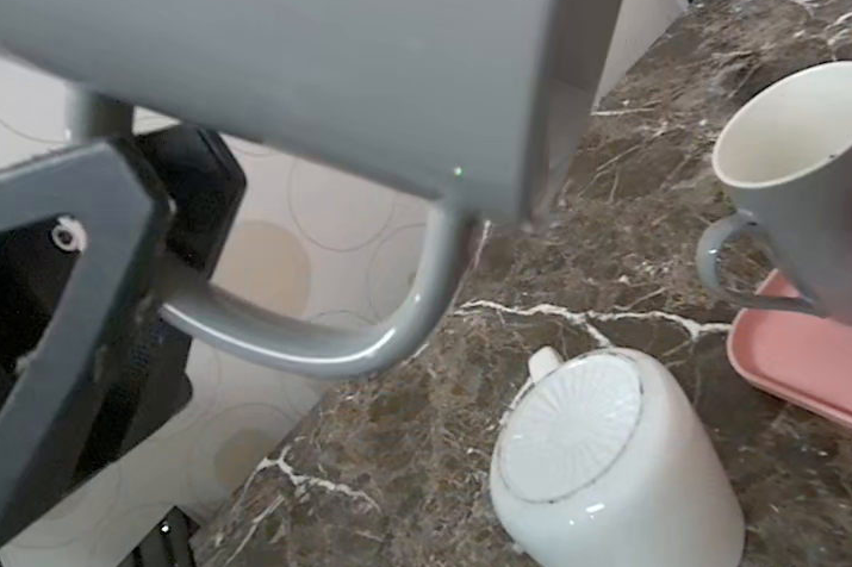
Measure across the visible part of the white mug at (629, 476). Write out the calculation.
Actual span: about 8.6 cm
Edge pixels: (516, 543), (705, 432)
Span in pixels = sqrt((705 - 516)^2 + (543 - 432)^2) = 219 px
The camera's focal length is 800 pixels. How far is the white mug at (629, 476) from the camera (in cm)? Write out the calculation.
Distance from the camera = focal length * actual span / span in pixels = 800 * 8.6 / 219 = 31.4 cm
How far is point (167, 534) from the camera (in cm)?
69.1
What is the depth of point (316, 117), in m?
0.101
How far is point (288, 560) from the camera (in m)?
0.555
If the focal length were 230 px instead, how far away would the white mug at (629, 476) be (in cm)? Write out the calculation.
Distance from the camera = focal length * actual span / span in pixels = 230 * 8.6 / 219 = 9.0 cm
